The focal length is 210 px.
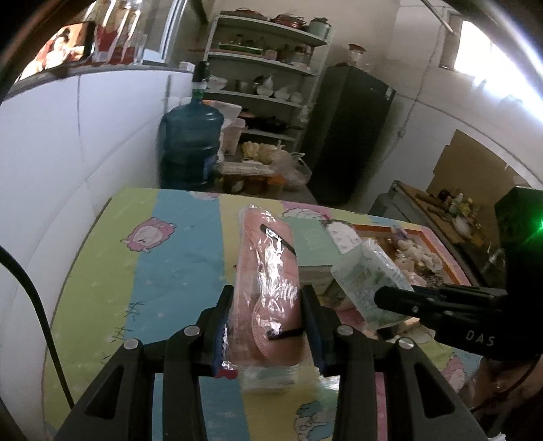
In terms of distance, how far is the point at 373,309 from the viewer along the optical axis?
0.155 m

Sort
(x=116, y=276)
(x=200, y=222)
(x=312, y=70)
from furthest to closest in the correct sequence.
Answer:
(x=312, y=70), (x=200, y=222), (x=116, y=276)

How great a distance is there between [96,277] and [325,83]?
2238mm

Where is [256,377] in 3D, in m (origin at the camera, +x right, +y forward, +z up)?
(-0.012, 0.163, -0.131)

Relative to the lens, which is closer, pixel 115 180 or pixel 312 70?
pixel 115 180

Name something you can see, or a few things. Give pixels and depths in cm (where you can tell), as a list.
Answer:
- water jug [190,142]
- cartoon tablecloth [176,251]: 28.1 cm

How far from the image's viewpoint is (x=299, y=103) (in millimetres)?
1597

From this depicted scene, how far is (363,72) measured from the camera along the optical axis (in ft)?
4.013

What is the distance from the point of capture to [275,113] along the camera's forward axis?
5.909 feet

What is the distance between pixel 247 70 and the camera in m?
1.489

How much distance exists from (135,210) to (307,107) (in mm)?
1777

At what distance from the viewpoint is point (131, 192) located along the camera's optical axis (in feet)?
1.166

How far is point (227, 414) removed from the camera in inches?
5.73

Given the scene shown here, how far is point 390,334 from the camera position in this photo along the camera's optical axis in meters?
0.220

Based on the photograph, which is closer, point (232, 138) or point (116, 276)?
point (116, 276)

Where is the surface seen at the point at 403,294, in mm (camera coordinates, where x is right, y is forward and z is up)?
(100, 129, -43)

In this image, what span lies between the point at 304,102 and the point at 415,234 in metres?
1.653

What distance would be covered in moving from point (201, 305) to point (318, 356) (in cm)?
19.2
